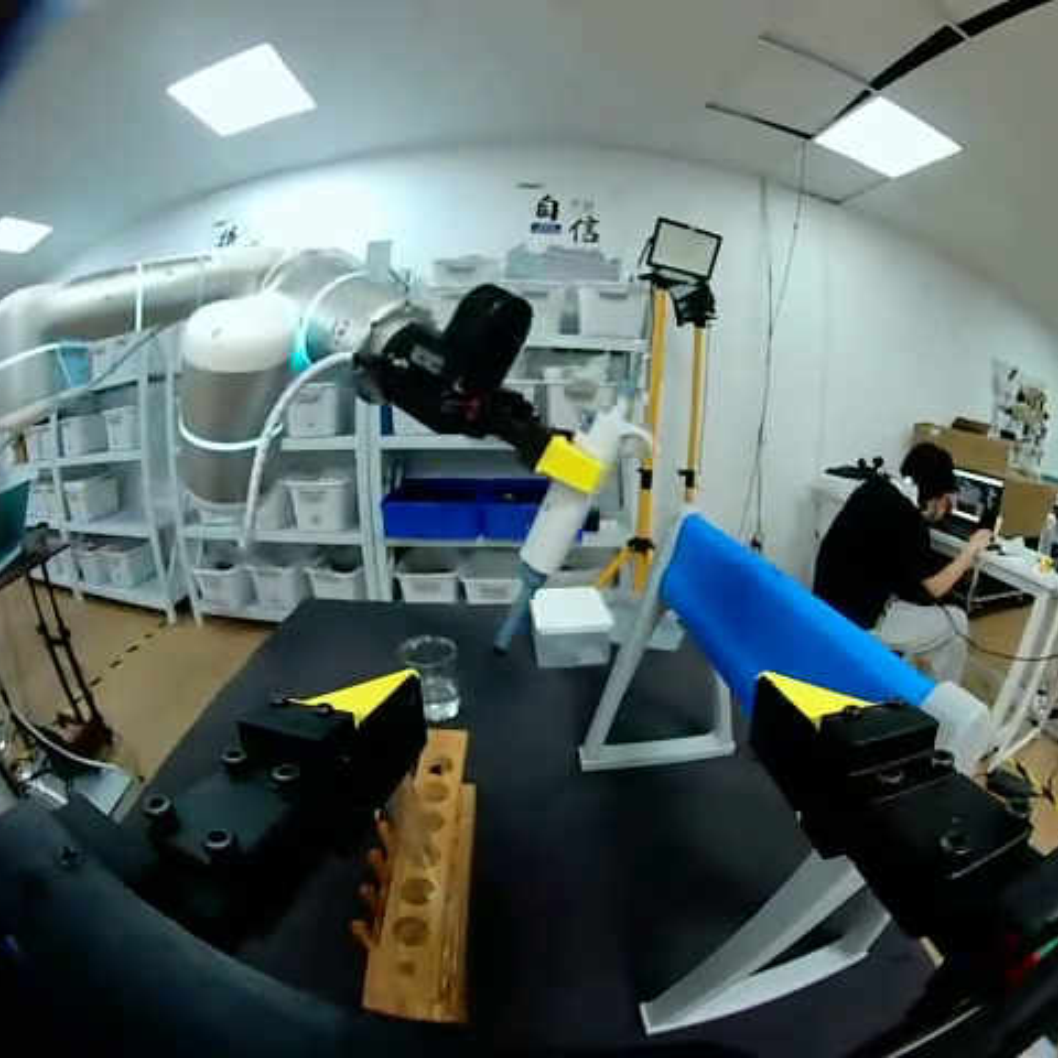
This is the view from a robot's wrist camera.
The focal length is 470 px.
Let's figure out how wide the white box at (569, 618) is. No need to be exact. Use a full sentence. A grasp on the white box at (569, 618) requires a jaw opening of about 102 millimetres.
Estimate the distance between the camera and the white box at (569, 618). No need to be exact. Use a full sentence. From the lens, the white box at (569, 618) is about 624 millimetres away.
